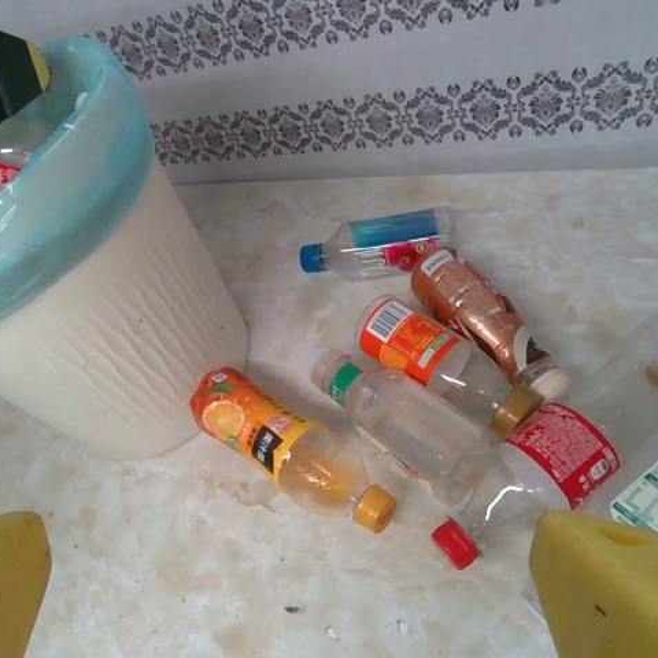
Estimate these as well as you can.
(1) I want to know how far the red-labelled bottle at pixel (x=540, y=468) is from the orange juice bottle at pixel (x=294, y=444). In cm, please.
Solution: 17.4 cm
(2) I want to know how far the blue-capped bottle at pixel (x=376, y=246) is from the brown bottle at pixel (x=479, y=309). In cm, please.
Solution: 13.4 cm
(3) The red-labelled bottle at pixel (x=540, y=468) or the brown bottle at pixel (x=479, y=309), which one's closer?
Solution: the red-labelled bottle
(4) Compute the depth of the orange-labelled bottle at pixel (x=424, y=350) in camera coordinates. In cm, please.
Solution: 43.3 cm
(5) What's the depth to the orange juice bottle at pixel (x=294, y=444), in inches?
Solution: 16.5 in
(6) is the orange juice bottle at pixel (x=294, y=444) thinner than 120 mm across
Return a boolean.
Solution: true
